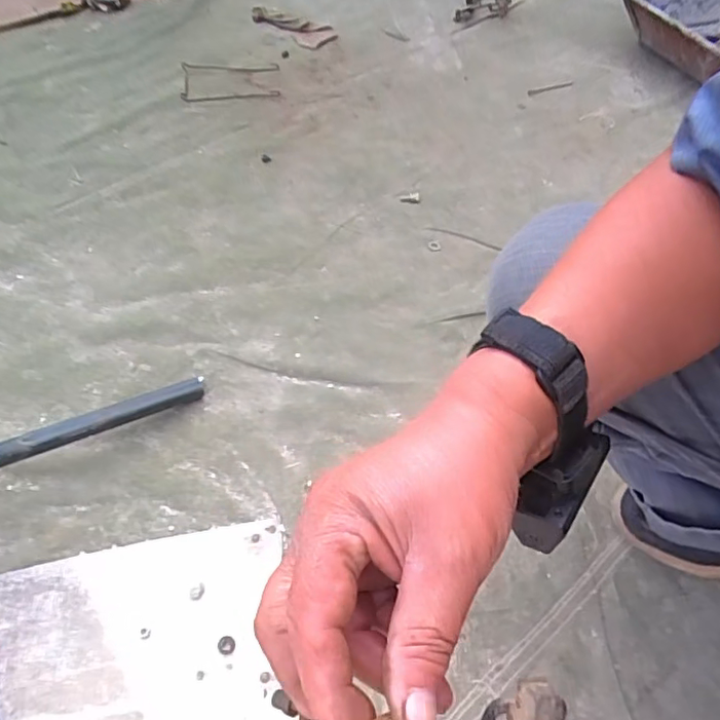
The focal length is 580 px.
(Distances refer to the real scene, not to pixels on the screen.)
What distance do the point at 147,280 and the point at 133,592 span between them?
1.388ft

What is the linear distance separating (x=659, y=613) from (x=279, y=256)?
2.107 feet

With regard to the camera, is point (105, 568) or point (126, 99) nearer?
point (105, 568)

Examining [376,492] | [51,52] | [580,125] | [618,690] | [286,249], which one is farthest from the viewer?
[51,52]

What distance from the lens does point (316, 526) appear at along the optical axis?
216 mm

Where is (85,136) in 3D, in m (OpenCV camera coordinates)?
(-0.465, -0.380, 1.008)

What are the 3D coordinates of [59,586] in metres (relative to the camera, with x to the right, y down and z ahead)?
(-0.299, 0.226, 0.586)

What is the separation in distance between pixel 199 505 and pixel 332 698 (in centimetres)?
47.4

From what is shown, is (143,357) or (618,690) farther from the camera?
(143,357)

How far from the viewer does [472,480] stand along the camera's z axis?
223 mm

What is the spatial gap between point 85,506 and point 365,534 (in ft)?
1.71

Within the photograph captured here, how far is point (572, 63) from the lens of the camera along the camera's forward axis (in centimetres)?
111.1

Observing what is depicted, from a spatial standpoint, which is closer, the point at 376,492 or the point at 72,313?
the point at 376,492

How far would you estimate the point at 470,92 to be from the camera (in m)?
1.08

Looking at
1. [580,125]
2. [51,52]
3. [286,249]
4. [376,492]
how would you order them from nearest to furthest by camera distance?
[376,492]
[286,249]
[580,125]
[51,52]

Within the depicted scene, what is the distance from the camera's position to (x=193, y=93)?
3.512 feet

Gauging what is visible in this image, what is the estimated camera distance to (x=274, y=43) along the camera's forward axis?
45.17 inches

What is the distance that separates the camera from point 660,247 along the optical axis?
0.899ft

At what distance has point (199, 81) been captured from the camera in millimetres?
1088

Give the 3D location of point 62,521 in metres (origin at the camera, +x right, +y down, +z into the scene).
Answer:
(-0.313, 0.170, 0.623)

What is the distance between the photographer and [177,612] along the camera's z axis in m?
0.57

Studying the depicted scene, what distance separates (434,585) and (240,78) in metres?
1.11

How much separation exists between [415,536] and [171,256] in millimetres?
740
